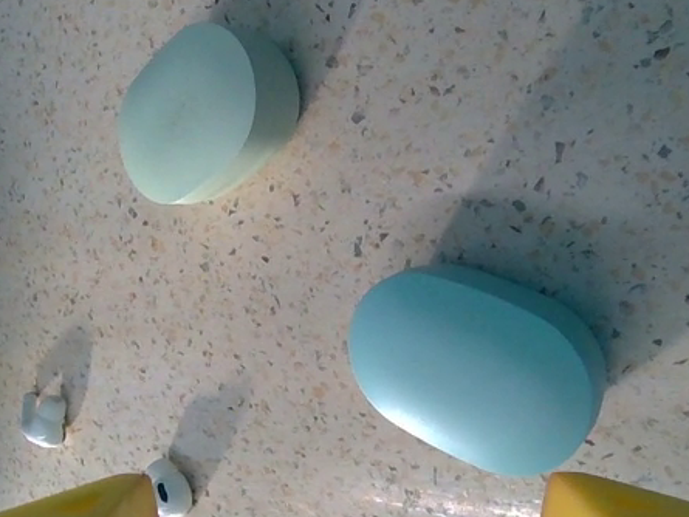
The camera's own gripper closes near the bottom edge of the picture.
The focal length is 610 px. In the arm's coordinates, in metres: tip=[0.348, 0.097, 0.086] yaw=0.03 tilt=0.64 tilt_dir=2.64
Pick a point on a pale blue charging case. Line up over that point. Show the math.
Pale blue charging case: at (477, 362)
Going straight down, the gripper lands at: (470, 404)
Gap right in the image ≈ 0.001 m
Gap up in the image ≈ 0.010 m
Image right, in the arm's axes = (cos(yaw), sin(yaw)) = (cos(0.03), sin(0.03)) = (1.000, 0.030)
Image up, in the arm's axes = (-sin(yaw), cos(yaw)) = (-0.030, 1.000)
Move = gap right * image right + gap up * image up = 0.001 * (1.000, 0.030) + 0.010 * (-0.030, 1.000) = (0.001, 0.010) m
Goal = tip + move = (0.348, 0.097) + (0.001, 0.010) = (0.349, 0.107) m
Distance to move = sqrt(0.001^2 + 0.010^2) = 0.010 m
Lined up already (within 0.02 m)? 0.010 < 0.02, so yes
